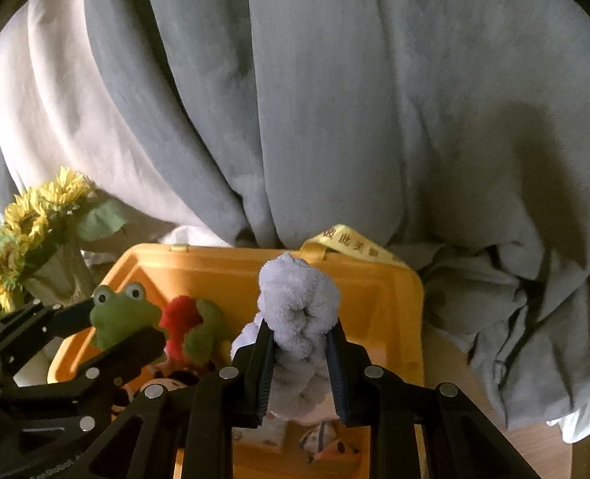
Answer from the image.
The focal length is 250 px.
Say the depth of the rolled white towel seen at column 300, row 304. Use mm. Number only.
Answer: 103
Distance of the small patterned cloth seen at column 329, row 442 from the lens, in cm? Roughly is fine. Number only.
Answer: 16
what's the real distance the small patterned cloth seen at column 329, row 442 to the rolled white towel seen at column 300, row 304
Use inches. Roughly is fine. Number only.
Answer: 6
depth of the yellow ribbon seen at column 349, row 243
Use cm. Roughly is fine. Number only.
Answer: 18
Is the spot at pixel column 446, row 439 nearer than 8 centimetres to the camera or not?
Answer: yes
